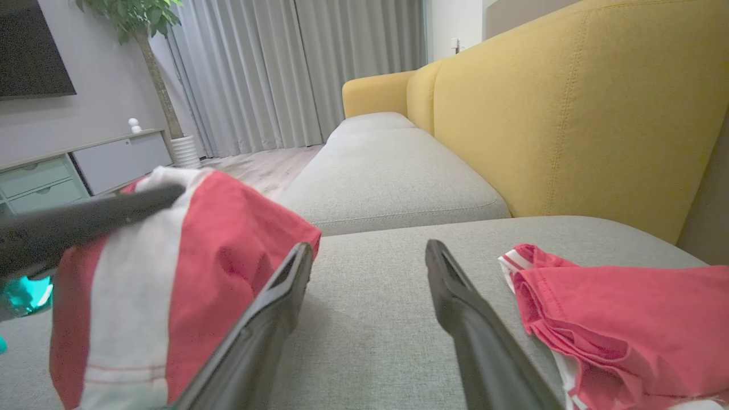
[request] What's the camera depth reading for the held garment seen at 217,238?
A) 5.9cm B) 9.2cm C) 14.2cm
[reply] C) 14.2cm
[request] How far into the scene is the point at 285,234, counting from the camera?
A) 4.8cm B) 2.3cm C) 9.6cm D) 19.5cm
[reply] D) 19.5cm
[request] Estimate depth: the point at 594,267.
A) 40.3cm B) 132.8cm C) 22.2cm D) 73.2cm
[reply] C) 22.2cm
